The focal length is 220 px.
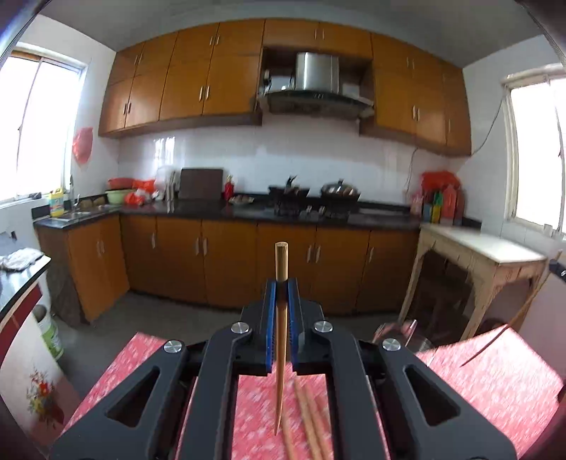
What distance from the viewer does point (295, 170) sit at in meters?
1.841

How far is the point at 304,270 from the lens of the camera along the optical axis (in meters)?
1.445

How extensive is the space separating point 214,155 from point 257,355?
6.545 ft

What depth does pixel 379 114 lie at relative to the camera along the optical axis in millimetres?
1364

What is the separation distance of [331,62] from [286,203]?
122.6 cm

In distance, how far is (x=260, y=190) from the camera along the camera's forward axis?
6.192 ft

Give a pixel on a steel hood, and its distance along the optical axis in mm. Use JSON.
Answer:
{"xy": [315, 85], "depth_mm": 1381}

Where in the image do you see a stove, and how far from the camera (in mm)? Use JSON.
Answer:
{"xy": [311, 205], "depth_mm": 1625}

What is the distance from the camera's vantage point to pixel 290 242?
140.0 centimetres

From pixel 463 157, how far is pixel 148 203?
303.9 centimetres

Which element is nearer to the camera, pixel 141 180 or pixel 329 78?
pixel 329 78

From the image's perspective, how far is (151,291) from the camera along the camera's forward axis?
152.9 centimetres

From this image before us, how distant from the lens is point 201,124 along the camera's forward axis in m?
1.622

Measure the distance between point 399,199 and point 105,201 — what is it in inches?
114.09

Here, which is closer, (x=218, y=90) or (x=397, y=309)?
(x=218, y=90)

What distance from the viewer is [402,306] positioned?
146.0 centimetres

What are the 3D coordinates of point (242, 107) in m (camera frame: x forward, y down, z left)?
(1.382, -0.884, 0.287)

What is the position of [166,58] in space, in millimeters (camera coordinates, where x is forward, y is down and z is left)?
(1253, -1486, 1003)

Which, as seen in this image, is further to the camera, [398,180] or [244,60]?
[398,180]
